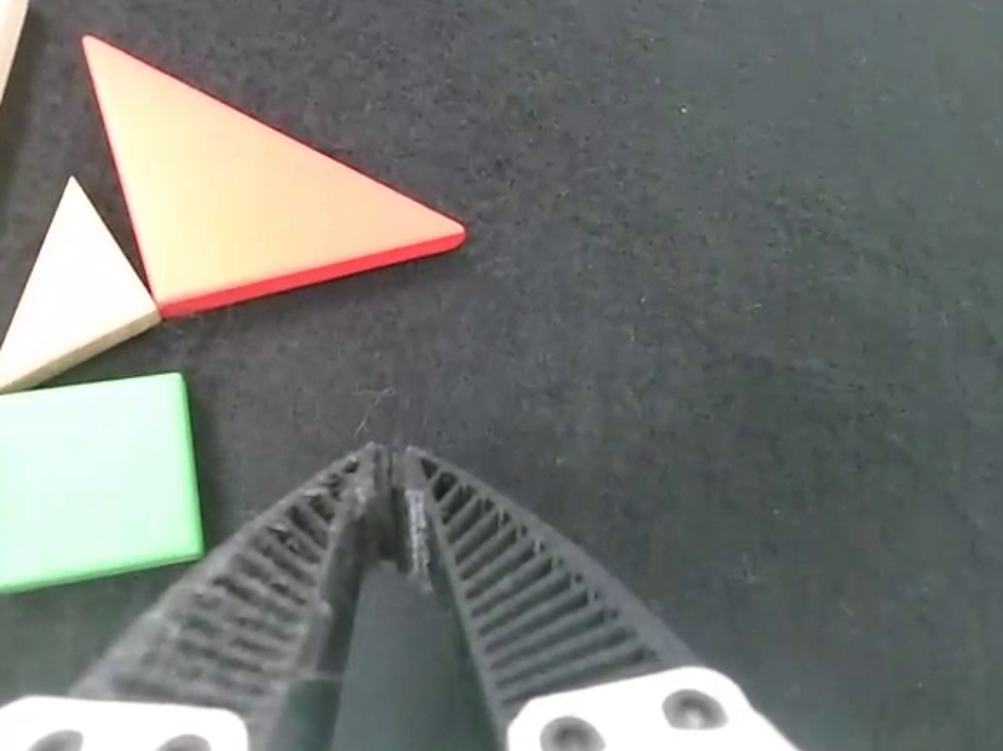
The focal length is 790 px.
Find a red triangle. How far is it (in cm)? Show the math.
Position in the image: (250, 198)
Edges: (184, 314), (278, 130)
Size in the image = √((278 − 184)² + (314 − 130)²) = 207 px
Real size ≈ 4.7 cm
Distance = focal length × real size / size in the image = 790 × 4.7 / 207 = 17.9 cm
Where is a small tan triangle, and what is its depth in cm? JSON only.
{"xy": [72, 293], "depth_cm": 15.5}
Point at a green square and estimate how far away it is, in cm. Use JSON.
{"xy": [89, 481], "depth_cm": 14.2}
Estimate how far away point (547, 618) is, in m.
0.094
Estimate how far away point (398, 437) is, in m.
0.163
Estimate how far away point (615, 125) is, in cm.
19.8
